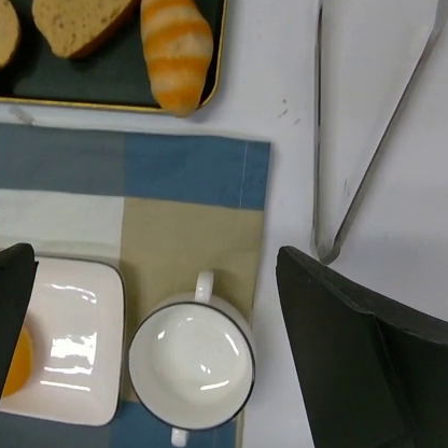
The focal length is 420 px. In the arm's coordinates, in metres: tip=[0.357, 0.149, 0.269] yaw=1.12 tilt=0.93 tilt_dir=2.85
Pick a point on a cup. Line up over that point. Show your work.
Cup: at (193, 361)
Going straight down, the gripper lands at: (220, 234)
Offset right in the image ~ -0.026 m
Offset up in the image ~ -0.117 m
Image right, in the arm's axes = (cos(yaw), sin(yaw)) = (cos(1.12), sin(1.12)) = (0.436, 0.900)
Image up, in the arm's axes = (-sin(yaw), cos(yaw)) = (-0.900, 0.436)
Move = offset right * image right + offset up * image up = -0.026 * (0.436, 0.900) + (-0.117) * (-0.900, 0.436) = (0.094, -0.074) m
New position = tip + move = (0.357, 0.149) + (0.094, -0.074) = (0.451, 0.075) m
Length of the move = sqrt(0.094**2 + (-0.074)**2) = 0.120 m
Already lined up (within 0.02 m)? 0.120 >= 0.02, so no
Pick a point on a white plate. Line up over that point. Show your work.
White plate: at (75, 312)
Going straight down, the gripper lands at: (220, 234)
Offset right in the image ~ -0.137 m
Offset up in the image ~ -0.075 m
Image right, in the arm's axes = (cos(yaw), sin(yaw)) = (cos(1.12), sin(1.12)) = (0.436, 0.900)
Image up, in the arm's axes = (-sin(yaw), cos(yaw)) = (-0.900, 0.436)
Move = offset right * image right + offset up * image up = -0.137 * (0.436, 0.900) + (-0.075) * (-0.900, 0.436) = (0.008, -0.156) m
New position = tip + move = (0.357, 0.149) + (0.008, -0.156) = (0.365, -0.007) m
Length of the move = sqrt(0.008**2 + (-0.156)**2) = 0.156 m
Already lined up (within 0.02 m)? 0.156 >= 0.02, so no
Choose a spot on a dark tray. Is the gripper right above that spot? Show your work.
Dark tray: at (109, 80)
Going straight down, the gripper lands at: (220, 234)
Offset right in the image ~ -0.105 m
Offset up in the image ~ 0.145 m
Image right, in the arm's axes = (cos(yaw), sin(yaw)) = (cos(1.12), sin(1.12)) = (0.436, 0.900)
Image up, in the arm's axes = (-sin(yaw), cos(yaw)) = (-0.900, 0.436)
Move = offset right * image right + offset up * image up = -0.105 * (0.436, 0.900) + 0.145 * (-0.900, 0.436) = (-0.176, -0.031) m
New position = tip + move = (0.357, 0.149) + (-0.176, -0.031) = (0.181, 0.118) m
Length of the move = sqrt((-0.176)**2 + (-0.031)**2) = 0.179 m
Lined up (within 0.02 m)? 0.179 >= 0.02, so no
